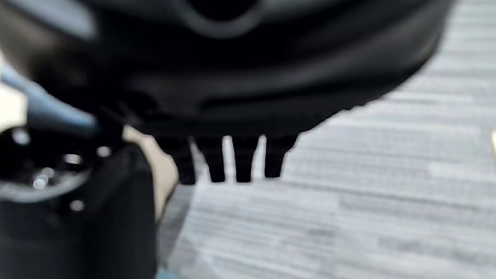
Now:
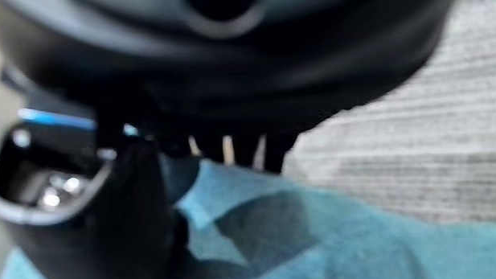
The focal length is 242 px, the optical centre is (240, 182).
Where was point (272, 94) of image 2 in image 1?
on the gripper
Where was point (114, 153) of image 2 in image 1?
on the gripper
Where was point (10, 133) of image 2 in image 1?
on the gripper
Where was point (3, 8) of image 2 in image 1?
on the gripper
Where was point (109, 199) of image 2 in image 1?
on the gripper
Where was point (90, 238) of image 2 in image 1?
on the gripper
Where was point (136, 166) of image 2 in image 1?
on the gripper
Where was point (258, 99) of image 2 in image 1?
on the gripper
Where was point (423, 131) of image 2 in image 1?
[251, 255]
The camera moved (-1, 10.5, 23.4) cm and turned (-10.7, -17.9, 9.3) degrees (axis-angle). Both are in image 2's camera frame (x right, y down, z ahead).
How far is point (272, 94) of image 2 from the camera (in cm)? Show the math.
Match in image 1: it moves with the camera, so can't triangulate
Depth by eye ≈ 6.1 cm
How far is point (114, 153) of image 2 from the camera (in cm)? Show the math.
Match in image 1: it moves with the camera, so can't triangulate
Depth by eye ≈ 6.4 cm
